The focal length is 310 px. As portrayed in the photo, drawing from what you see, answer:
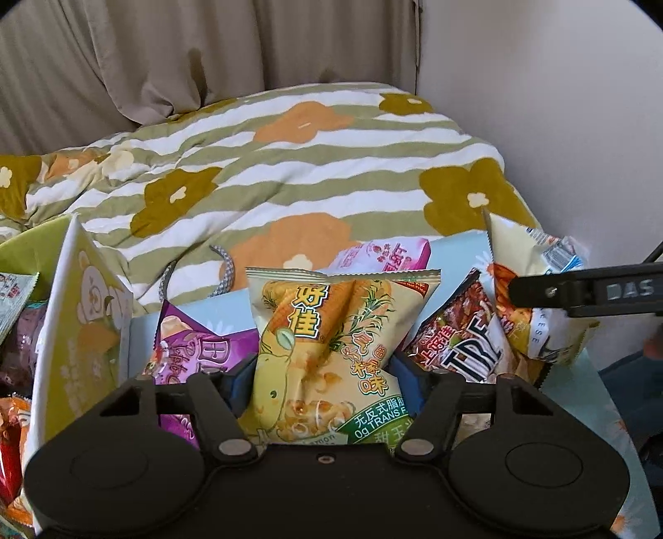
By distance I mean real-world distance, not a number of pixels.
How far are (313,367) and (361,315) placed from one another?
0.033 meters

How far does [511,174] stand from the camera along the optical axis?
31.53 inches

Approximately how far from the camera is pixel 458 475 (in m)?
0.049

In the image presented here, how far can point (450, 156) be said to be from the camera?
68.1 cm

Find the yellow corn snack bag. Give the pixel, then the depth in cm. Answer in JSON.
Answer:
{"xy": [327, 356], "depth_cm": 12.8}

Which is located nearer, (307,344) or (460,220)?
(307,344)

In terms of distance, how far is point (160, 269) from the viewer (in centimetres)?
53.1

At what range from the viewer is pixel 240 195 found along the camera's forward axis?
610 mm

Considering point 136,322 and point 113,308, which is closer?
point 113,308

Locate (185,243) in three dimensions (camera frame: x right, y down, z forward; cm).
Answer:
(-27.4, -8.7, 55.3)

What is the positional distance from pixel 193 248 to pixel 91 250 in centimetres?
37.4

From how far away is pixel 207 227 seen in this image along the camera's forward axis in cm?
57.0

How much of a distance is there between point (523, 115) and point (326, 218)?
681 mm

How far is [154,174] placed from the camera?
0.724m

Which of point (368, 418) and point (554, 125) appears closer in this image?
point (368, 418)

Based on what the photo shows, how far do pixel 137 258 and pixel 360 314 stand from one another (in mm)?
576

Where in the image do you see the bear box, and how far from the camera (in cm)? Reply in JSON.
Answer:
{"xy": [83, 314], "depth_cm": 17.1}

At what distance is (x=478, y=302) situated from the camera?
0.192 m

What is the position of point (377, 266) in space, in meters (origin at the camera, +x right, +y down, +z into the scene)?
(0.037, -0.015, 0.216)
